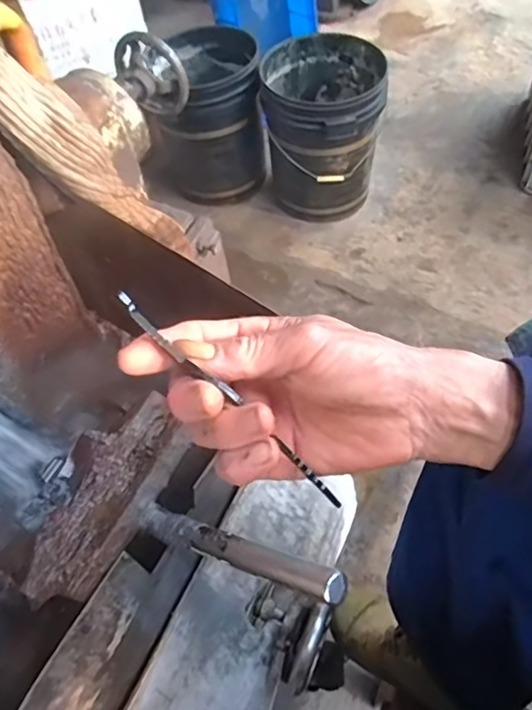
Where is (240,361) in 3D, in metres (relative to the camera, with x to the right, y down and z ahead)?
(-0.013, 0.003, 0.268)

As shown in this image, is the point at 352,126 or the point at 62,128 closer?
the point at 62,128

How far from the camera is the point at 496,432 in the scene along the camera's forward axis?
10.90 inches

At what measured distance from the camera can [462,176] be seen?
192.0cm

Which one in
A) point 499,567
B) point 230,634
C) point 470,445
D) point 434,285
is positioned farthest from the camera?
point 434,285

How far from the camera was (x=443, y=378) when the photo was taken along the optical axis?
275 millimetres

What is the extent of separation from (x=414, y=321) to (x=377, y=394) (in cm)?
132.8

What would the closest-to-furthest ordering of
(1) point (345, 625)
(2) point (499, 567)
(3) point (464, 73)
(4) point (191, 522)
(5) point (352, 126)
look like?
1. (2) point (499, 567)
2. (4) point (191, 522)
3. (1) point (345, 625)
4. (5) point (352, 126)
5. (3) point (464, 73)

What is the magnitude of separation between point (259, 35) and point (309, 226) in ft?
3.046

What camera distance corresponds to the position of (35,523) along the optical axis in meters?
0.400

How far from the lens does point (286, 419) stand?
292mm

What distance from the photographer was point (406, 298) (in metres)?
1.611

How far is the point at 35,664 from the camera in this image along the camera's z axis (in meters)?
0.500

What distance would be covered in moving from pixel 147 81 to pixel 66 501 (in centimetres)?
60.8

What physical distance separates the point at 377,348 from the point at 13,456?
1.388ft

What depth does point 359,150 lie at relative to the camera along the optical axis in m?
1.634

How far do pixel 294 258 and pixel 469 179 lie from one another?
27.62 inches

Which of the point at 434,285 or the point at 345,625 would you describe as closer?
the point at 345,625

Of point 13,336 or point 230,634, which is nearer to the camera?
point 230,634

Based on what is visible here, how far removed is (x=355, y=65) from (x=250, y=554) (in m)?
1.756

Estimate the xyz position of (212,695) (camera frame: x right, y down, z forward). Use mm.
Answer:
(-49, 313, 509)

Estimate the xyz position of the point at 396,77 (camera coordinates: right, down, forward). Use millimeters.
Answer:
(549, -1167, 2332)

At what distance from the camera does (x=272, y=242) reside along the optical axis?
175.0 centimetres
